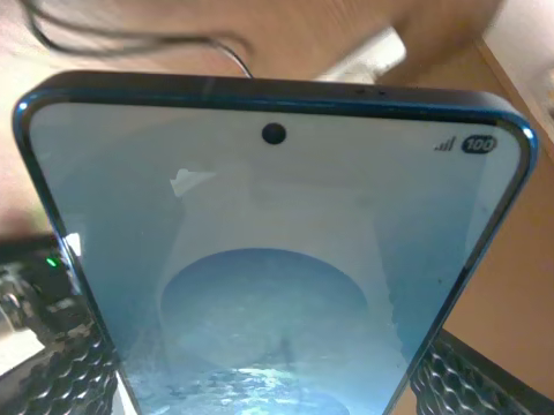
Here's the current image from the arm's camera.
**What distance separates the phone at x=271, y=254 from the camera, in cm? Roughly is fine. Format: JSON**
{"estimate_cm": 6}

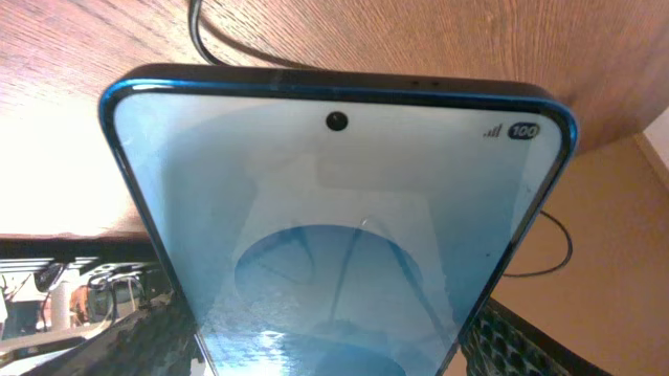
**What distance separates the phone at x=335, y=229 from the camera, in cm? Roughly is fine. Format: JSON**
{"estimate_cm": 7}

